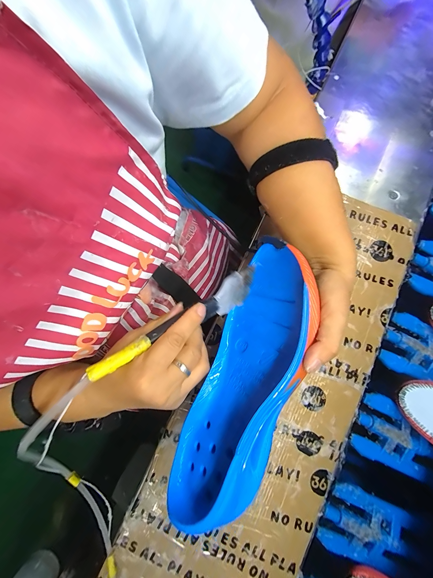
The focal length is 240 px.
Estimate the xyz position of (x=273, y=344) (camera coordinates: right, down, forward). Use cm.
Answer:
(5.4, 5.3, 22.3)

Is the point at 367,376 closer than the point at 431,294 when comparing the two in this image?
Yes

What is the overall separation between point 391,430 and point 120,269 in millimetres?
447

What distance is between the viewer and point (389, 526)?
0.35m

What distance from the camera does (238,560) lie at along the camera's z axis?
310mm

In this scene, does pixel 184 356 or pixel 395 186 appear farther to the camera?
pixel 395 186

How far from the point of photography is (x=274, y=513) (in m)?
0.32

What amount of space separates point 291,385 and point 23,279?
8.49 inches

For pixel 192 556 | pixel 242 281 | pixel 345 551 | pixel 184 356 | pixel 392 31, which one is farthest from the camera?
pixel 392 31

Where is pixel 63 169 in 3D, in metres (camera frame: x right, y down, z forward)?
(-0.089, -0.070, 0.138)

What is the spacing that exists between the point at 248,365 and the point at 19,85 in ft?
0.81

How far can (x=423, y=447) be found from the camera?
36.3 cm

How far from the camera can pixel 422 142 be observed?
0.41 metres

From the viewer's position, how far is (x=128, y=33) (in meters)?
0.13

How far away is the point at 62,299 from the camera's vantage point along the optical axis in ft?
0.59

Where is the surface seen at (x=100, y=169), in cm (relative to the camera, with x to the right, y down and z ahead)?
(-7.5, -7.7, 15.5)

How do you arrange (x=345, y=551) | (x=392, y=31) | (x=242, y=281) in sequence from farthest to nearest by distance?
(x=392, y=31), (x=345, y=551), (x=242, y=281)

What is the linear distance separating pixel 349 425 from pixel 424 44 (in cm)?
67.4

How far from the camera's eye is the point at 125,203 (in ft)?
0.58

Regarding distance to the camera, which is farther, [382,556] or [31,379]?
[382,556]

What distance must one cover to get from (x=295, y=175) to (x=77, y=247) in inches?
7.69

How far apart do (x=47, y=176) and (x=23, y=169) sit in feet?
0.04

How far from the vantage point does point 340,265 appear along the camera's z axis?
0.727 feet
